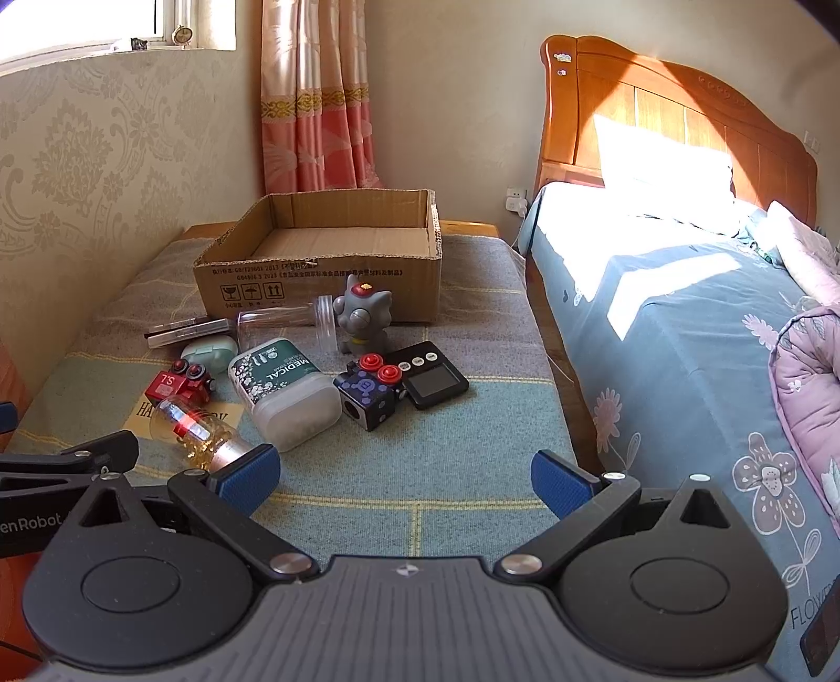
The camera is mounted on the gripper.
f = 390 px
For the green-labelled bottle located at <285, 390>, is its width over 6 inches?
no
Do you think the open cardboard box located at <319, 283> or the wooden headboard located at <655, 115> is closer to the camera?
the open cardboard box
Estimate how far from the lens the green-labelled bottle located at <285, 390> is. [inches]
11 inches
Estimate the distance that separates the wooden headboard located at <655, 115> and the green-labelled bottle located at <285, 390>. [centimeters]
170 centimeters
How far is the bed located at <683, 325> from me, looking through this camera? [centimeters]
62 centimeters
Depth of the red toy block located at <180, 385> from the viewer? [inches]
12 inches
